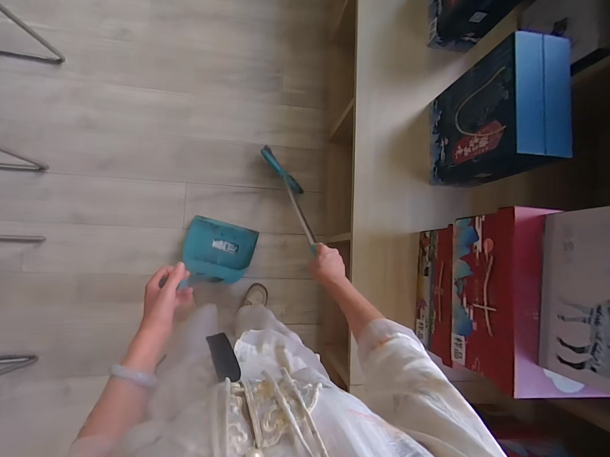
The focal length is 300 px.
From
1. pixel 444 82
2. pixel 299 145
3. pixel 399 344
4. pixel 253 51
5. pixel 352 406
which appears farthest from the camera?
pixel 253 51

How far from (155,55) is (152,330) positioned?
1.48m

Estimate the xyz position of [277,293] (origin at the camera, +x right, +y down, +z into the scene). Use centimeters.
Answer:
(-12.8, 30.6, 140.0)

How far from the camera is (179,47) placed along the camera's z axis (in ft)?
4.83

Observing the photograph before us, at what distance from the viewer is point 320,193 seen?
4.617 feet

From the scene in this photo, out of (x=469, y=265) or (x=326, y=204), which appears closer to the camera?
(x=469, y=265)

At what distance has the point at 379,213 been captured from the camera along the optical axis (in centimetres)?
102.9

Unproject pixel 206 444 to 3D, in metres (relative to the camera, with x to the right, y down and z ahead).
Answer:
(-0.074, 0.164, 0.222)

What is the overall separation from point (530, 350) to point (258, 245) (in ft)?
3.48

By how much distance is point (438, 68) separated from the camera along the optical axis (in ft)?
3.77

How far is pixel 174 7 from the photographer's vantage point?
152.6 centimetres

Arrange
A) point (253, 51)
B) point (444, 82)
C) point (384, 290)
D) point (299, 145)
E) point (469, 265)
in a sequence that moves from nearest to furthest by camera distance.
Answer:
point (469, 265), point (384, 290), point (444, 82), point (299, 145), point (253, 51)

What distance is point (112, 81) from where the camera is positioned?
137.0 cm

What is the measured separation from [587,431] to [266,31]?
2090mm

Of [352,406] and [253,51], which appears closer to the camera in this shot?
[352,406]

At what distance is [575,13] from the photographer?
102.7 cm

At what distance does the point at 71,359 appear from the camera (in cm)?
120.5

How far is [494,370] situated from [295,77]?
1.49m

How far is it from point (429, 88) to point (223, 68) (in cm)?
97.1

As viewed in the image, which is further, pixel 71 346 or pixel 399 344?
pixel 71 346

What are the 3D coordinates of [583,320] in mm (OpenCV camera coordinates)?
(511, 169, 551)

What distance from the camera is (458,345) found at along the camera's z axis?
779mm

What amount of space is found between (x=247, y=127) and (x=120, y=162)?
60.7cm
